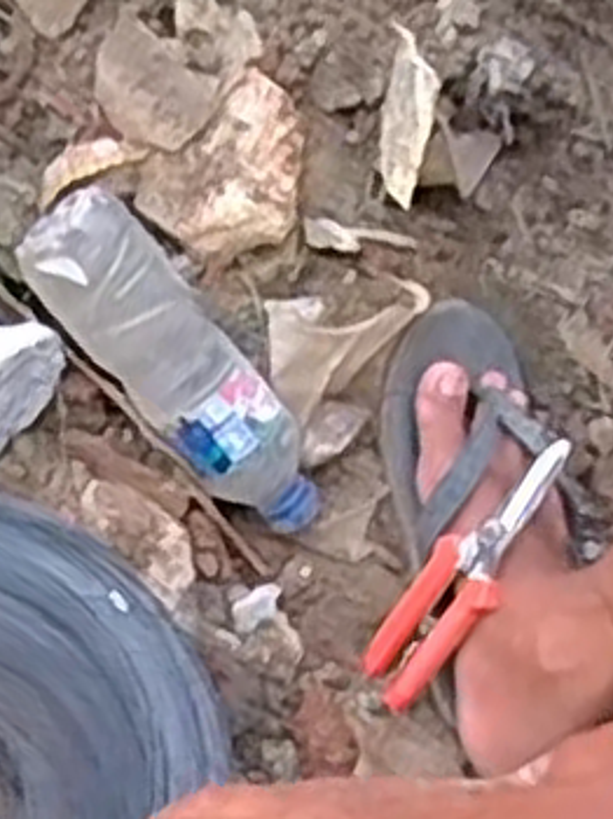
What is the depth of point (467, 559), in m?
0.82
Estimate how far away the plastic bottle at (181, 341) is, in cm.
81.2
